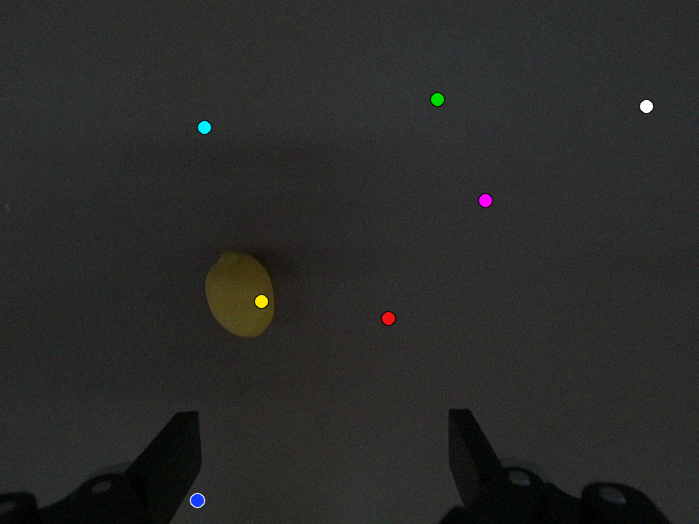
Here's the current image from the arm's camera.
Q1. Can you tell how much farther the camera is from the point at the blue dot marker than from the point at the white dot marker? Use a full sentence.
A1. Subtracting the depth of the point at the white dot marker from that of the point at the blue dot marker gives 166 mm.

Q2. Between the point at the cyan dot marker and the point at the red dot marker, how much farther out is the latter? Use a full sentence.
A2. The point at the red dot marker is more remote from the camera than the point at the cyan dot marker by 62 mm.

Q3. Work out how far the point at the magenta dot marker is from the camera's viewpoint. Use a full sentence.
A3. From where the picture was taken, the point at the magenta dot marker is about 422 mm away.

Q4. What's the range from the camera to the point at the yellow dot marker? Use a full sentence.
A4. In this image, the depth of the point at the yellow dot marker is roughly 414 mm.

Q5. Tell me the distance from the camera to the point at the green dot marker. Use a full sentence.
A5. The estimated depth of the point at the green dot marker from the camera is 393 mm.

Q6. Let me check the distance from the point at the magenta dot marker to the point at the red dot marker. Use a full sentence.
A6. The segment joining the point at the magenta dot marker and the point at the red dot marker has a length of 161 mm.

